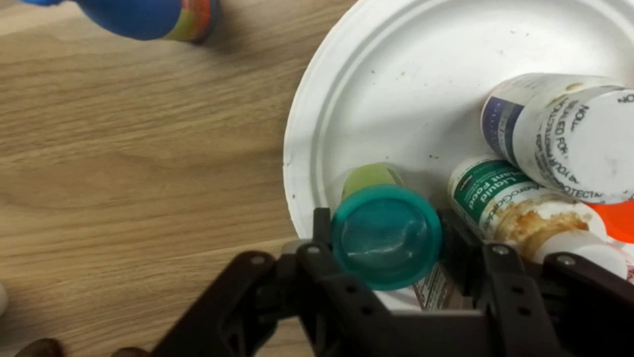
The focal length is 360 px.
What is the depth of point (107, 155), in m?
0.222
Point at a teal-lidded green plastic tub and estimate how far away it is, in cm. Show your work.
Pixel: (386, 237)
Endpoints: (342, 198), (430, 271)
Size in the image = √((430 − 342)² + (271 − 198)²) = 114 px
Actual size ≈ 5.1 cm
Distance = focal length × actual size ÷ size in the image = 360 × 5.1 ÷ 114 = 16.1 cm
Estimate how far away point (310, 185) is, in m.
0.205
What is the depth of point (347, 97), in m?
0.200
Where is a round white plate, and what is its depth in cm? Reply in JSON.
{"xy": [411, 99], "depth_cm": 20.1}
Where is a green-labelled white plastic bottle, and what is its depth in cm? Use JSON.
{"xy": [529, 213], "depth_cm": 14.0}
